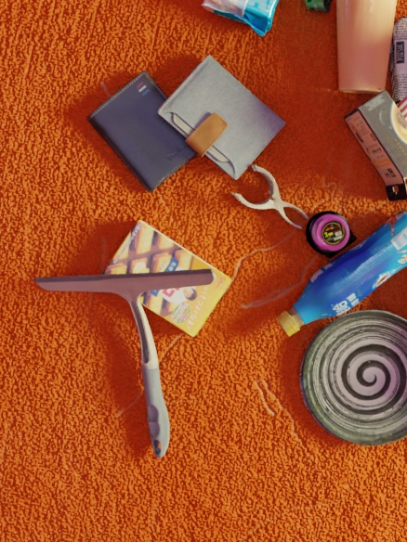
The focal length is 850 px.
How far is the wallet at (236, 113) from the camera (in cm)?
106.4
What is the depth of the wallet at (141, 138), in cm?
106.8
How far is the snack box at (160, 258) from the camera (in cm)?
106.6
